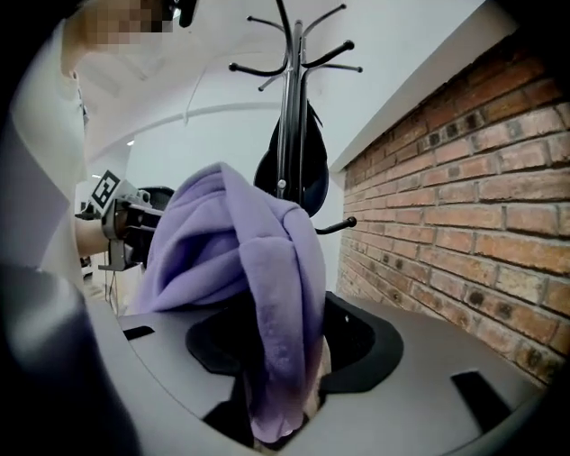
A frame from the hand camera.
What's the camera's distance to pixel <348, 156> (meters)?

0.665 meters

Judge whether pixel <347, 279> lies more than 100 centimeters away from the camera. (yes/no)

no

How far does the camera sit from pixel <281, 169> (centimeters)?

20.0 centimeters

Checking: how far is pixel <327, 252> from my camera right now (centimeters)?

98.3 centimeters

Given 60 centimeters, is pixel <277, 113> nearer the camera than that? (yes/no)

no

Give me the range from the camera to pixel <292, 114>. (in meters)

0.193 meters

